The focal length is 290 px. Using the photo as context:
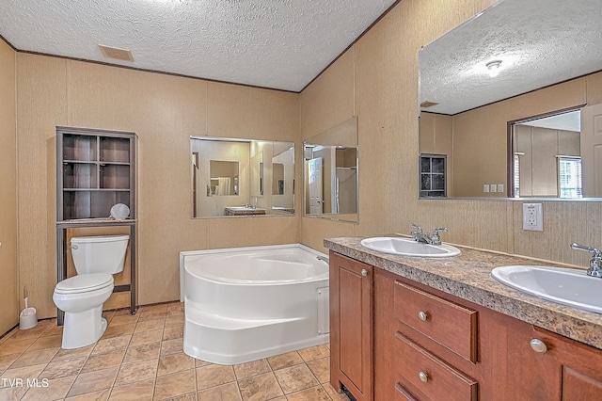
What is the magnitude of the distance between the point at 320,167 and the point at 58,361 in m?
2.79

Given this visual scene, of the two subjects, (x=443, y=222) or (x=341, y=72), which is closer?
(x=443, y=222)

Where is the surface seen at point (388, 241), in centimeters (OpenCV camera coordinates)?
(57, 26, 185)

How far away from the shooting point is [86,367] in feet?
6.70

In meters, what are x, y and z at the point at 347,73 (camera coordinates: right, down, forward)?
(0.44, -1.19, 2.69)

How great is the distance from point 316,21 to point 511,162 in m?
1.75

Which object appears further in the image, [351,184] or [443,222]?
[351,184]

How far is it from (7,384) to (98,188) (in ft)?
5.58

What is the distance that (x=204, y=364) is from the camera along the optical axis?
81.7 inches

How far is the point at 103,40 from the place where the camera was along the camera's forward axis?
2.53 metres

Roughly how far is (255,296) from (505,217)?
174cm

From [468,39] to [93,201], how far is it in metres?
3.53

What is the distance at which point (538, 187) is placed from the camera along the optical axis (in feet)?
4.20

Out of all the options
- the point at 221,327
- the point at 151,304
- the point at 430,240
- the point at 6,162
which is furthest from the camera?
the point at 151,304

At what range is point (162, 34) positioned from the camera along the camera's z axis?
2.43m

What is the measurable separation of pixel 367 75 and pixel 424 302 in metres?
1.93

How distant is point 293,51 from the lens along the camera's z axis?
8.93 ft

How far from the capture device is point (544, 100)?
128 cm

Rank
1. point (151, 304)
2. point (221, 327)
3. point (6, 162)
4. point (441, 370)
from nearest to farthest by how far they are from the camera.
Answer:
1. point (441, 370)
2. point (221, 327)
3. point (6, 162)
4. point (151, 304)

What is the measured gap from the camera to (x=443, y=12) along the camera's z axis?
1.69 m

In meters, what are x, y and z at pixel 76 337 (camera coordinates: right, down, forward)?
(-1.82, 1.11, 2.32)

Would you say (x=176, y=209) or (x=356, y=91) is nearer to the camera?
(x=356, y=91)

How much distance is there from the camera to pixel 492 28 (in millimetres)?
1432
